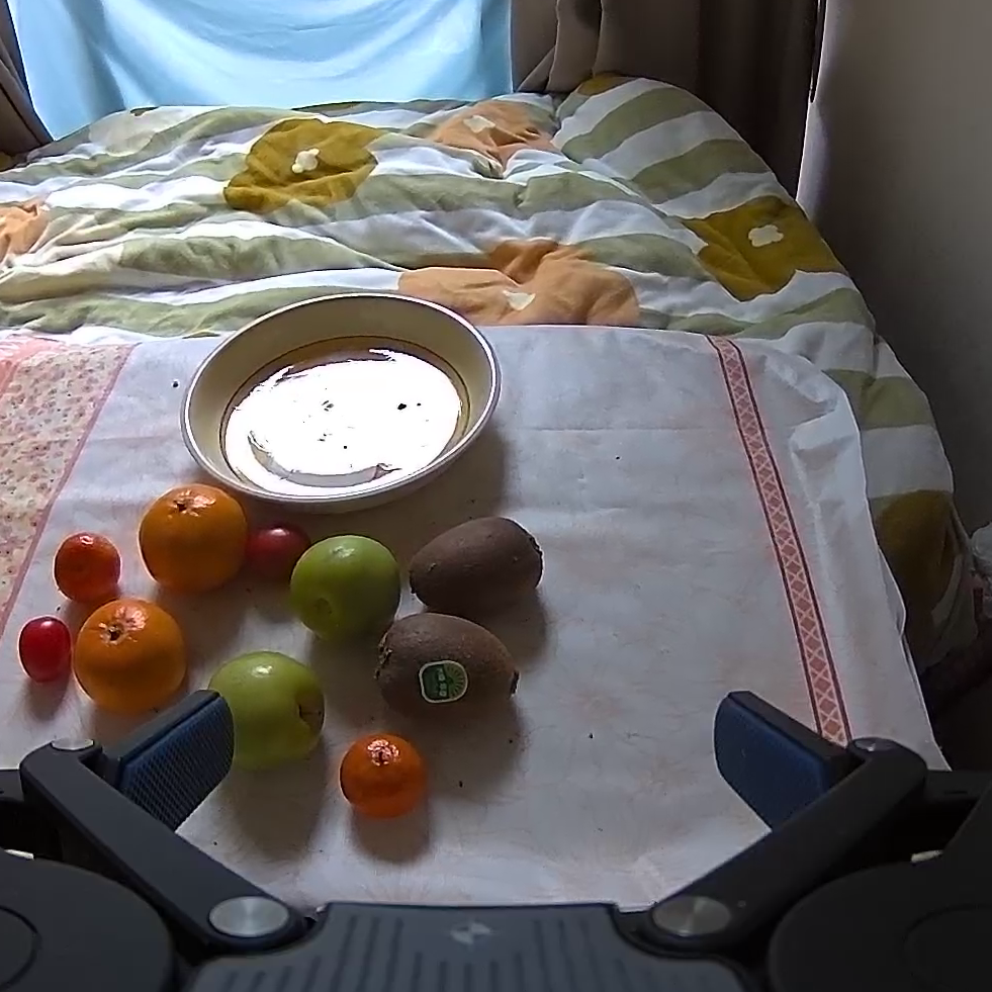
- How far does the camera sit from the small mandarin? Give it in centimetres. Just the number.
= 30.1
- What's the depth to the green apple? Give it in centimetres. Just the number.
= 31.0
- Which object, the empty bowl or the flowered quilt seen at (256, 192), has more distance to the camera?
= flowered quilt
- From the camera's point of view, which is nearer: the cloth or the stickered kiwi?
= stickered kiwi
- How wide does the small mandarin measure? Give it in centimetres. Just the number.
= 3.7
